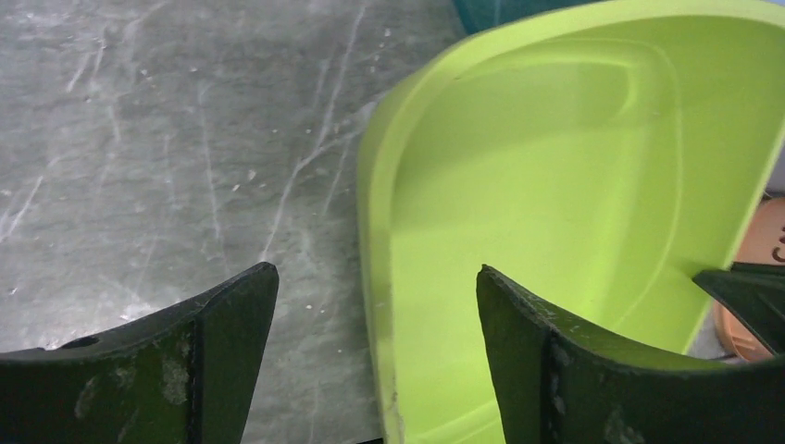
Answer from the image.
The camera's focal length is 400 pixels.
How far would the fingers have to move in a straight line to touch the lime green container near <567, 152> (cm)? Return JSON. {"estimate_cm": 19.9}
